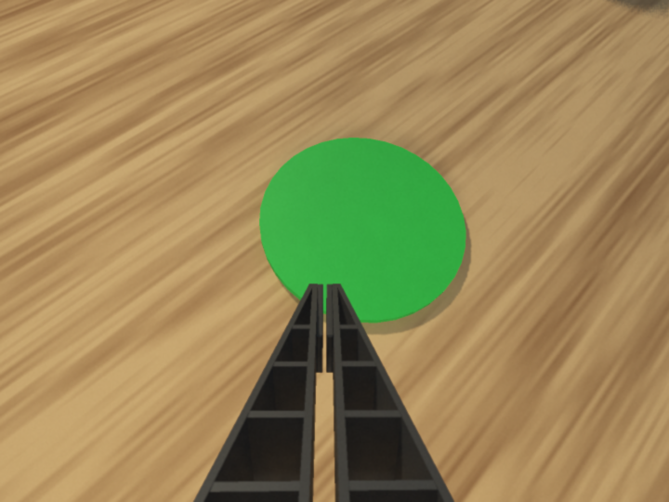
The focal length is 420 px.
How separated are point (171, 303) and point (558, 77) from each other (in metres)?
0.243

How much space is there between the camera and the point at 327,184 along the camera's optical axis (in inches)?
7.48

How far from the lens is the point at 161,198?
7.23 inches

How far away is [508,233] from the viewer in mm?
192

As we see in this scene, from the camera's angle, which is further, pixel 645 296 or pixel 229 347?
pixel 645 296

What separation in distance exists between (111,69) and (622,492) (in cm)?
29.0

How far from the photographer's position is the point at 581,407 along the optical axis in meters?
0.161

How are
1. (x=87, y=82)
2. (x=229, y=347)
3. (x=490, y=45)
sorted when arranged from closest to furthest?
(x=229, y=347)
(x=87, y=82)
(x=490, y=45)

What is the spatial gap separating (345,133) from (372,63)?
2.12 inches

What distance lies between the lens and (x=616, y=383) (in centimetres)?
16.6

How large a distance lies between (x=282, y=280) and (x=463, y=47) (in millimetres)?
181

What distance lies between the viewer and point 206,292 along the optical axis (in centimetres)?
16.7

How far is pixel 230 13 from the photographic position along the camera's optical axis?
0.240 meters

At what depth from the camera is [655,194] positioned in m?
0.210

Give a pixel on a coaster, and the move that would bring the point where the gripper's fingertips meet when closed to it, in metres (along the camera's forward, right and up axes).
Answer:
(363, 226), offset (0.054, 0.016, 0.026)

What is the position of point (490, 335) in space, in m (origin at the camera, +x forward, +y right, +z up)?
(0.170, 0.064, -0.034)

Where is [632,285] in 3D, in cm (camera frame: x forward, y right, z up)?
(18.6, 13.4, -1.6)

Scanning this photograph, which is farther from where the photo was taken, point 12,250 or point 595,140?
point 595,140
